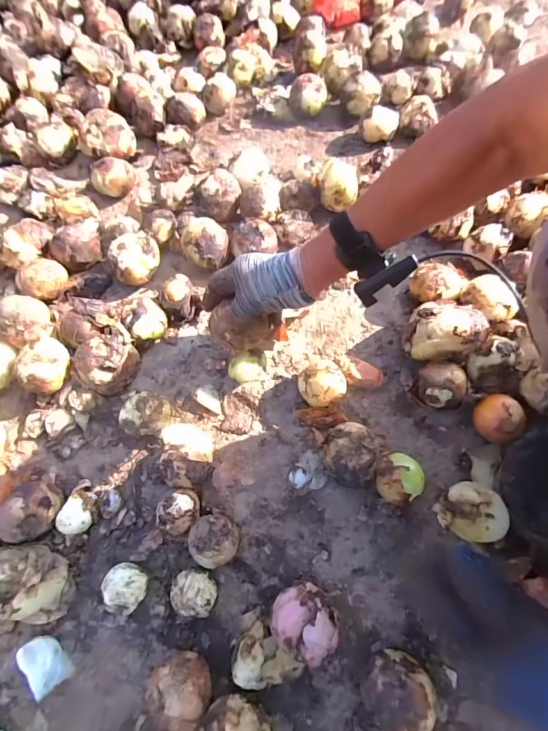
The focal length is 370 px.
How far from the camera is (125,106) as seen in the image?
2.429 ft

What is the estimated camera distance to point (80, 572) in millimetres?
426

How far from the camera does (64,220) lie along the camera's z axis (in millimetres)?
592

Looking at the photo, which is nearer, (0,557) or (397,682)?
(397,682)

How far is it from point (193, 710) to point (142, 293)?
0.519 meters

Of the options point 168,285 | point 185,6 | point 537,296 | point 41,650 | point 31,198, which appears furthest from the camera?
point 185,6

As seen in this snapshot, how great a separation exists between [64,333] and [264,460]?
0.331m

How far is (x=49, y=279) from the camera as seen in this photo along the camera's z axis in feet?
1.797

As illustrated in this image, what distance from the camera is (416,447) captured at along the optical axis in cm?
46.6

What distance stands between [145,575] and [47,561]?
4.34 inches

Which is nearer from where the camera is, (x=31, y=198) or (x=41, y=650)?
(x=41, y=650)

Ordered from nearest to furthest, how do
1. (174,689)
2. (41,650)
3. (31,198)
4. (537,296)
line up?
(537,296)
(174,689)
(41,650)
(31,198)

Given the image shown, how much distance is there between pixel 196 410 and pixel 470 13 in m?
1.097

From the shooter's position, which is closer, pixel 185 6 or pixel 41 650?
pixel 41 650

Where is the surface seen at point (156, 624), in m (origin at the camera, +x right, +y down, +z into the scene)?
(-0.128, 0.282, 0.400)

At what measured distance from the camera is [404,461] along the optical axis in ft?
1.384

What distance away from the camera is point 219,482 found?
0.458 m

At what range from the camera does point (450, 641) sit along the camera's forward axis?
0.805ft

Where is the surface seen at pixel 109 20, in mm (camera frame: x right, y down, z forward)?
(-372, -779, 828)

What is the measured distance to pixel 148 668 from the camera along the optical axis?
388 mm

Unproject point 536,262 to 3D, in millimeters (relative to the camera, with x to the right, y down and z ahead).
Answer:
(137, -54, 191)

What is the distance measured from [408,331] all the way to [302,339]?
0.480ft

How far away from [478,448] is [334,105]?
2.349 ft
